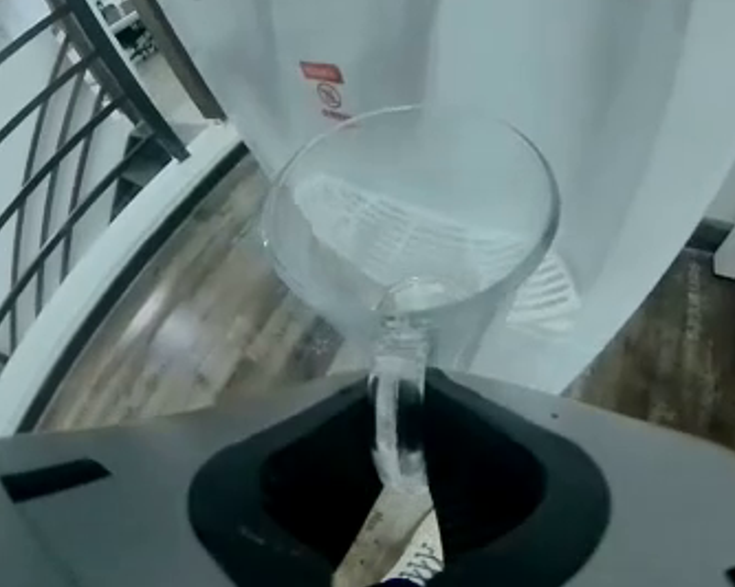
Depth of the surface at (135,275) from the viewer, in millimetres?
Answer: 1077 millimetres
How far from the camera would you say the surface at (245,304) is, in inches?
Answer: 34.6 inches
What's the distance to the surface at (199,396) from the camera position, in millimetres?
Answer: 802 millimetres
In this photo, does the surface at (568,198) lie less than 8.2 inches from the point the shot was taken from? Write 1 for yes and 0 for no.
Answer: 1
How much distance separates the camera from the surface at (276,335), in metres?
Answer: 0.807 metres
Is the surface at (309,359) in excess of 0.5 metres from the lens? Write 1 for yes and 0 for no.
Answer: 1
